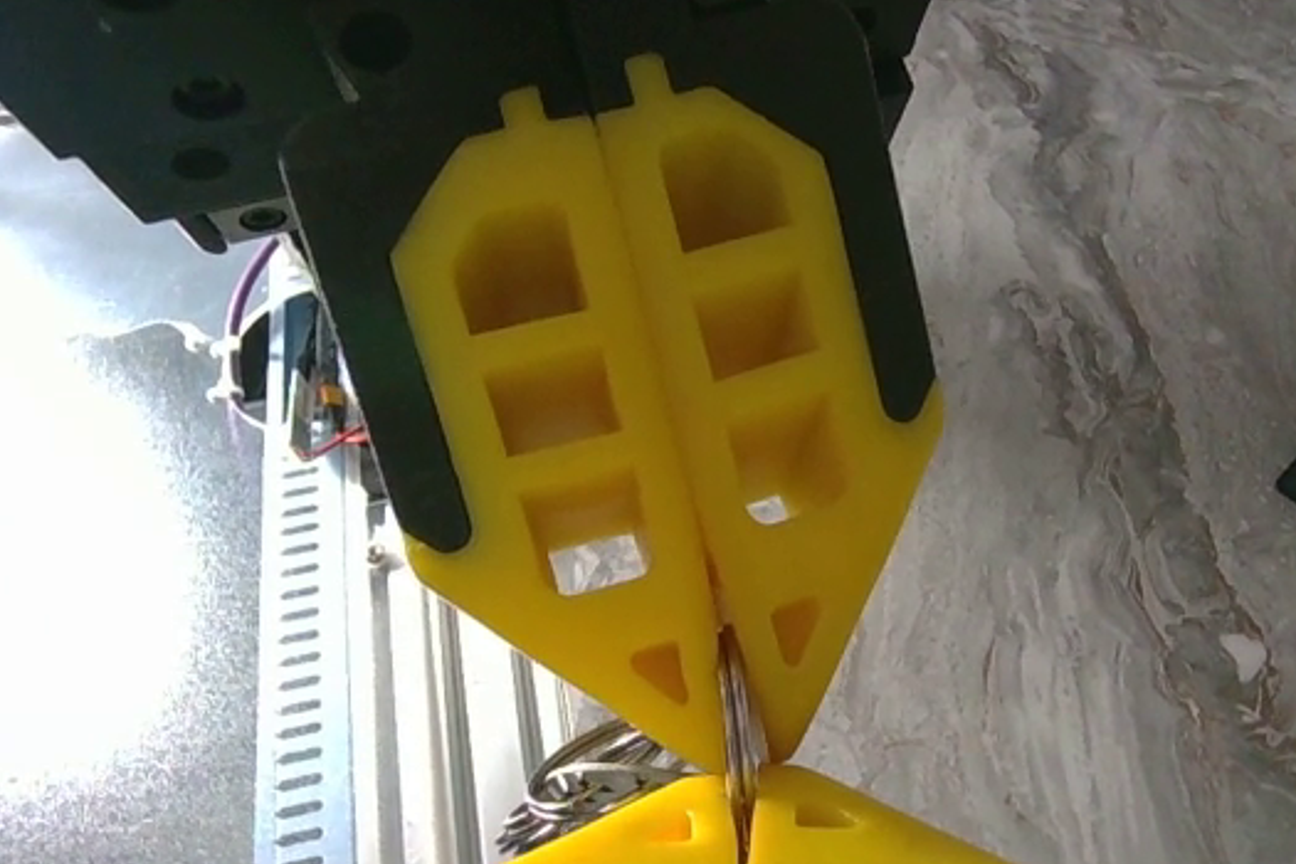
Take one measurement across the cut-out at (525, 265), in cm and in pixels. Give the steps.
Physical span ≈ 1.1 cm
Edge pixels: (457, 280), (573, 255)
Span in the image = √((573 - 457)² + (280 - 255)²) = 119 px
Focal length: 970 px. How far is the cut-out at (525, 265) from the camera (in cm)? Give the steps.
Distance = focal length × physical span / span in the image = 970 × 1.1 / 119 = 9.0 cm
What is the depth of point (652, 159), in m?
0.086
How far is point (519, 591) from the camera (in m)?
0.087
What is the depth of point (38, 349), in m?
0.515
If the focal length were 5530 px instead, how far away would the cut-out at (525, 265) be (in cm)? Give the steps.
Distance = focal length × physical span / span in the image = 5530 × 1.1 / 119 = 51.1 cm
